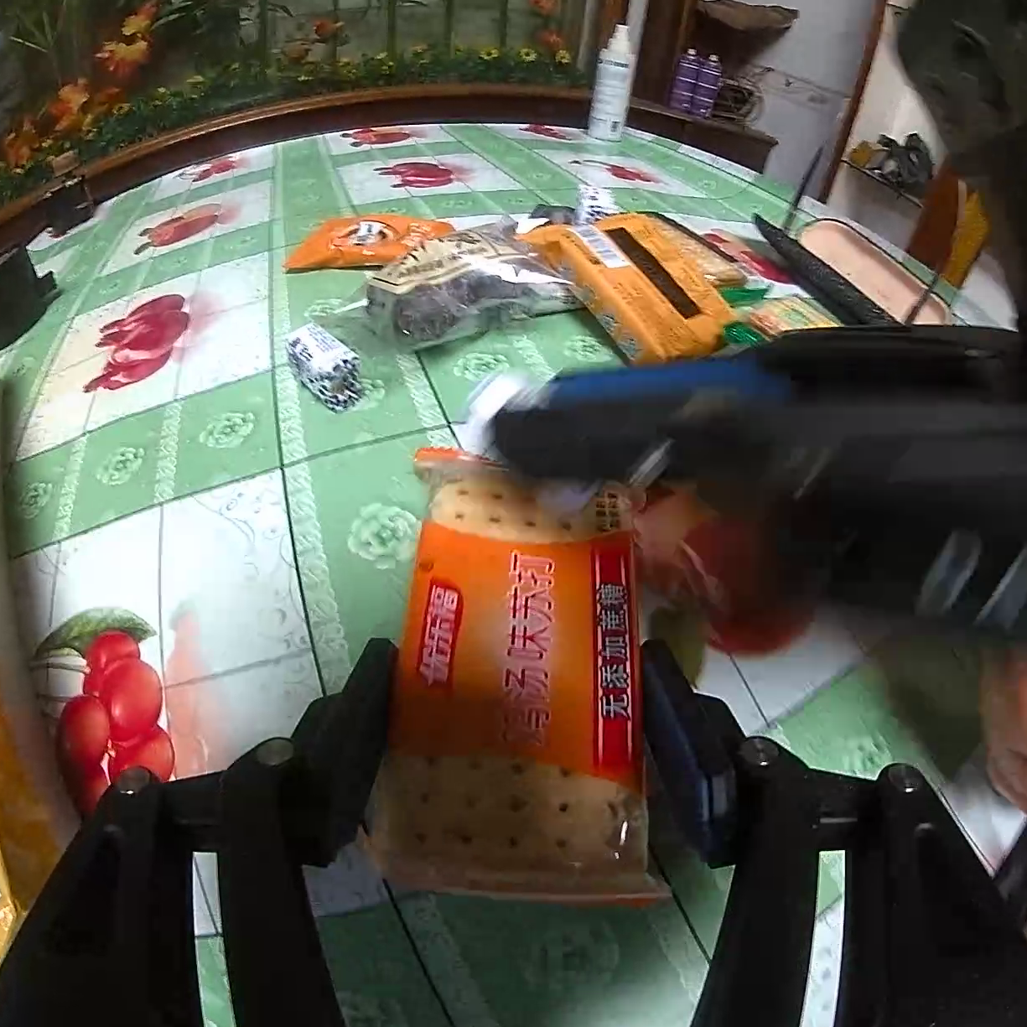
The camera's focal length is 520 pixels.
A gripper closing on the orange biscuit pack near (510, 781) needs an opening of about 5.3 centimetres.
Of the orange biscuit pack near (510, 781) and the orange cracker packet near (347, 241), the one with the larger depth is the orange cracker packet.
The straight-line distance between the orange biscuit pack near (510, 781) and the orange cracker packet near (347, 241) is 27.9 centimetres.
